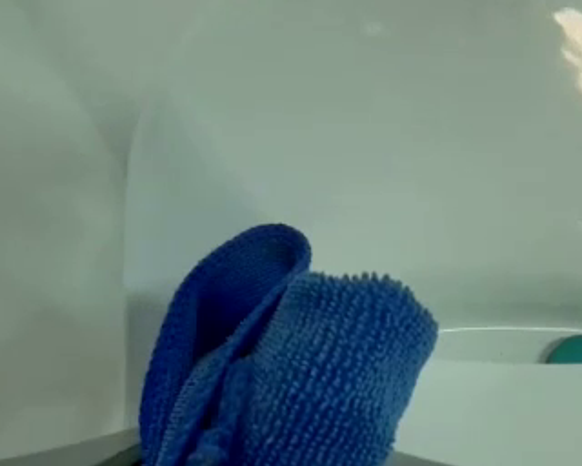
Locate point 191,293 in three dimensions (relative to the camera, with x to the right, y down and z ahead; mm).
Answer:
(-29, 18, 77)

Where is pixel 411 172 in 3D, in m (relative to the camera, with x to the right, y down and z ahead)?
(0.054, -0.028, 0.124)

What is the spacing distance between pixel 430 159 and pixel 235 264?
9.7 cm

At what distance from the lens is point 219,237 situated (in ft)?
0.461

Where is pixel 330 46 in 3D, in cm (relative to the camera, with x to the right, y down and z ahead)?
(1.9, -7.9, 11.2)

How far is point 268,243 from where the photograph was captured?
0.089m

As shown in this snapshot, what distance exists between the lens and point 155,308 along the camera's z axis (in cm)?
14.1

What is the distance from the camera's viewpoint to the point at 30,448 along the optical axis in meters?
0.236

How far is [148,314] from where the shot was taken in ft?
0.464

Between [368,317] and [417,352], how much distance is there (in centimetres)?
1.4

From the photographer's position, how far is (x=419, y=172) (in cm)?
12.4

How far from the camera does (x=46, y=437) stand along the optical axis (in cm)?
26.9

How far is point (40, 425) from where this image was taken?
0.881ft

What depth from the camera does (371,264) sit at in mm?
138
